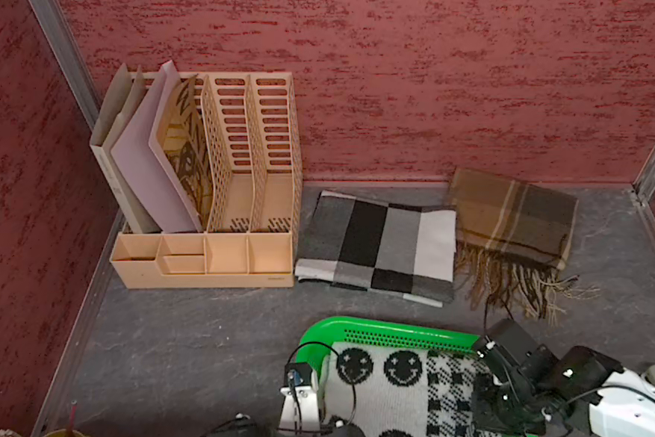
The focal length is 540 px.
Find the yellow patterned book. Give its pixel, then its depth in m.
(182, 143), 1.011 m
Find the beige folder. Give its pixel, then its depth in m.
(136, 219), 0.993 m
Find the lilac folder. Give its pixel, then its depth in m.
(157, 193), 1.004 m
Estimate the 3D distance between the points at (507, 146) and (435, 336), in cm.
51.6
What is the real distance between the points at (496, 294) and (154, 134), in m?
0.684
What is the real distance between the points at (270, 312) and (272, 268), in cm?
8.7
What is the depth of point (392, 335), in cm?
89.6
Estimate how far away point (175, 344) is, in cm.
97.6
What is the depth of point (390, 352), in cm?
89.5
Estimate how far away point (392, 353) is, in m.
0.893
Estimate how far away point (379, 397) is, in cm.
84.1
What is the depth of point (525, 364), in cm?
63.3
